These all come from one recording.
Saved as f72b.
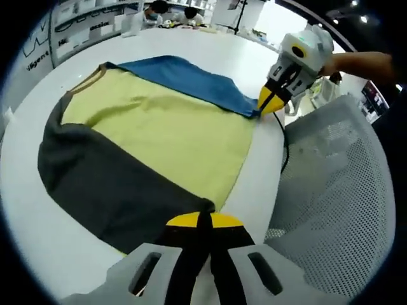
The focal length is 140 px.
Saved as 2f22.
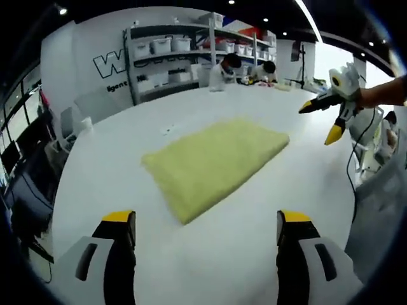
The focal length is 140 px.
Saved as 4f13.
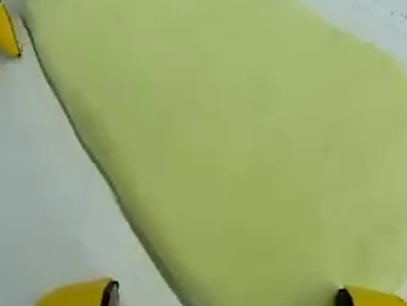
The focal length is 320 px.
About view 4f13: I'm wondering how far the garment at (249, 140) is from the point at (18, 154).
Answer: 13.1cm.
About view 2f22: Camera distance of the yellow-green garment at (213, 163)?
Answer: 29.5cm.
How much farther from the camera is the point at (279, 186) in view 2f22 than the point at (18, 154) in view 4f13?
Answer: 7.0cm.
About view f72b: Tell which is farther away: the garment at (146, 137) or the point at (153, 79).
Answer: The point at (153, 79).
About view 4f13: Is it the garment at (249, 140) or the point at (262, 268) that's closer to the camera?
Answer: The point at (262, 268).
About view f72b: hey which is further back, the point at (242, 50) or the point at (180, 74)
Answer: The point at (242, 50).
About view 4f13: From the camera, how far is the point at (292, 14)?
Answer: 25.3cm.
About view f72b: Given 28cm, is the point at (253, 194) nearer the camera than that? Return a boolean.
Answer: True
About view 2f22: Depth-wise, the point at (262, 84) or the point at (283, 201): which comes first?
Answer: The point at (283, 201).
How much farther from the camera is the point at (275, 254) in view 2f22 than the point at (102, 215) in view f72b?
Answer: 3.2cm.
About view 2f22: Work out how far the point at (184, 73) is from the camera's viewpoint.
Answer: 207.8cm.
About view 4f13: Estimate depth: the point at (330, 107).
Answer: 18.3cm.
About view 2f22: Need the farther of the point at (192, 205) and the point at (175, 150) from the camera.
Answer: The point at (175, 150).
